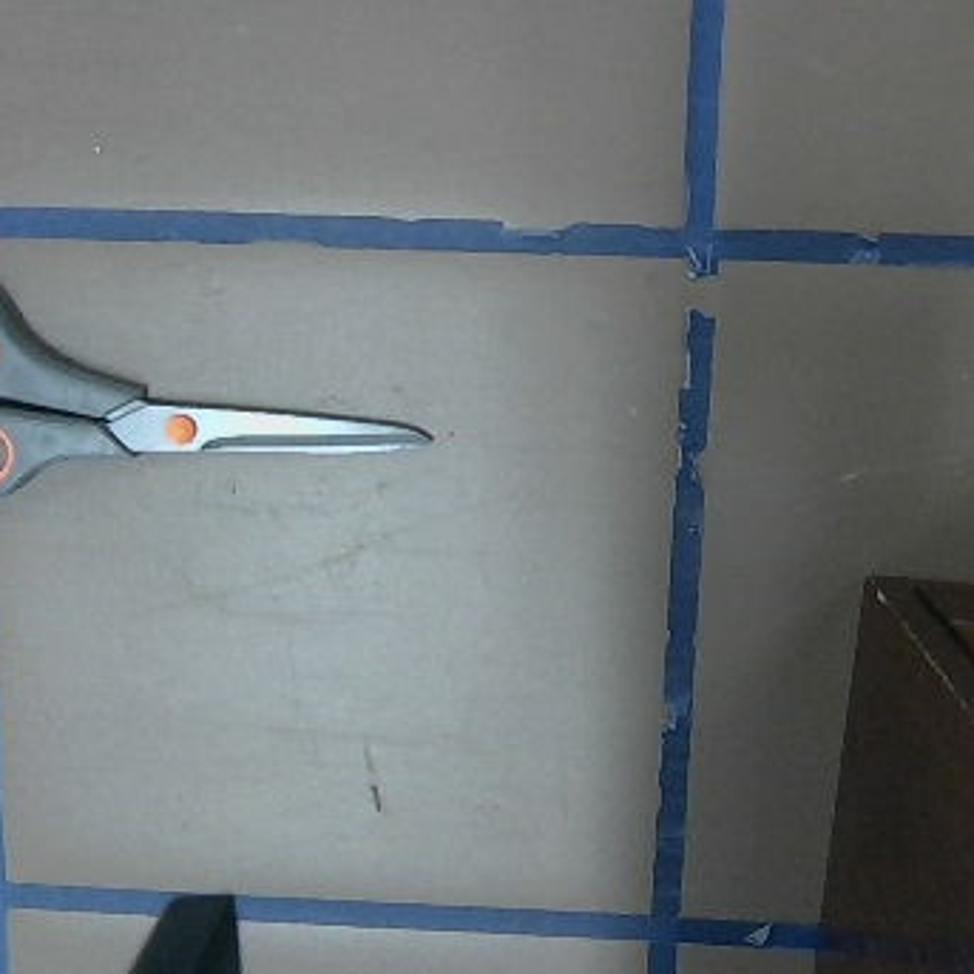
If I wanted my jaws lined up with the scissors, how far would I slide sideways?
176 mm left
Please estimate how far the scissors lies ahead of the gripper tips along its pointing axis.
about 284 mm
